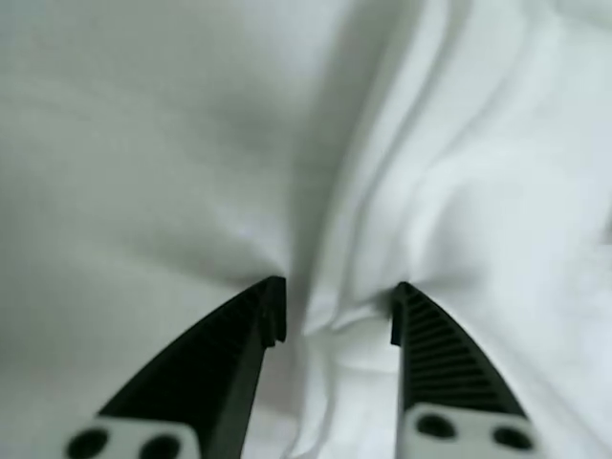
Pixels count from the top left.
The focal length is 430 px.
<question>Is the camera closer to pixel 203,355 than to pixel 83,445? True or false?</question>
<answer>false</answer>
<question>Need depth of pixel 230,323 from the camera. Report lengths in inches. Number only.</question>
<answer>4.3</answer>
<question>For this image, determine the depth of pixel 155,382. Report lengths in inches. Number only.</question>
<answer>3.5</answer>
